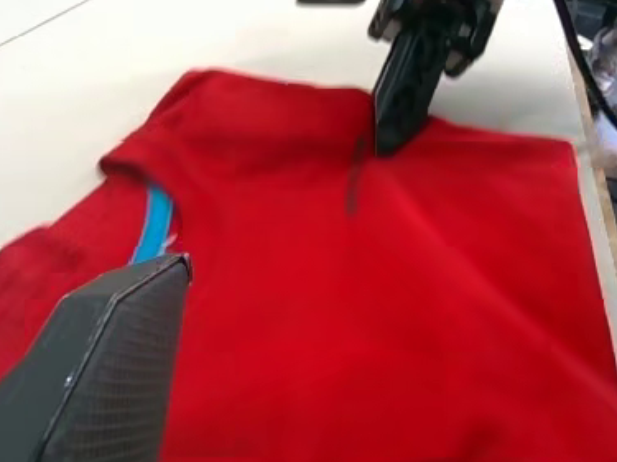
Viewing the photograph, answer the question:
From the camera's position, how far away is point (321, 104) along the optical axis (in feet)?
1.14

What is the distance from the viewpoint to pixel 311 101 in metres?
0.35

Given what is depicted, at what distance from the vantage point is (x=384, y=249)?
0.26 metres

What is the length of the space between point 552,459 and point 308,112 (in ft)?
0.73

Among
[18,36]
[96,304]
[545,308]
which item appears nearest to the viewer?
[96,304]

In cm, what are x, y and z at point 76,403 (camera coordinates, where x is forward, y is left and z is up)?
(6.4, 2.2, -1.7)

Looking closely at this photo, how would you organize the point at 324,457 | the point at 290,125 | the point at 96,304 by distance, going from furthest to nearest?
the point at 290,125 > the point at 324,457 > the point at 96,304

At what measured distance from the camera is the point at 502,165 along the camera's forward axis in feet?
1.04

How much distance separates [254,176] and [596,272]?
6.14 inches

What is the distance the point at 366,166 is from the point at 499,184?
0.06m

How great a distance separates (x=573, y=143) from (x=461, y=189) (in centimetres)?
10.2

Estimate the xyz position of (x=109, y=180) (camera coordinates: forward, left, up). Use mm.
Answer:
(305, 93, 24)

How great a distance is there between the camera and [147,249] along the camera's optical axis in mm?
258

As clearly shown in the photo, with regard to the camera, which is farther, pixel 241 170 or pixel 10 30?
pixel 10 30

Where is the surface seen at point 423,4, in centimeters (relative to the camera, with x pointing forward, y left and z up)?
(31.9, -5.8, 11.4)

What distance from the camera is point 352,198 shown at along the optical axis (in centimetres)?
29.0

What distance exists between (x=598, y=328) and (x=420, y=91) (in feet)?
0.51

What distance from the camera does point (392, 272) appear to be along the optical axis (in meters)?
0.24

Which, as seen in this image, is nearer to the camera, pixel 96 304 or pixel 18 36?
pixel 96 304

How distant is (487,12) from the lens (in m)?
0.33

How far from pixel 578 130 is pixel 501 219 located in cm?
12.8

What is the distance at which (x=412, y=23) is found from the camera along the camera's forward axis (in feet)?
1.07
